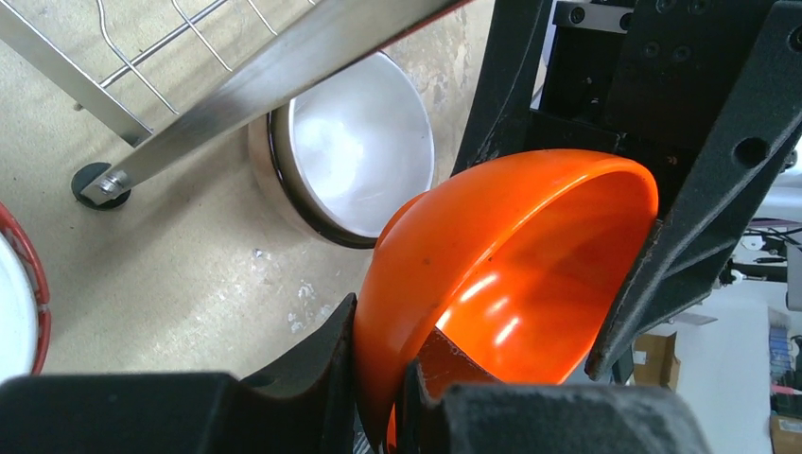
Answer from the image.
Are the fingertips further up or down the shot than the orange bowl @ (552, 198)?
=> Down.
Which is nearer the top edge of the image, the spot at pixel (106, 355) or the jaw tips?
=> The jaw tips.
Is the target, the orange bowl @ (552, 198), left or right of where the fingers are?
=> Right.
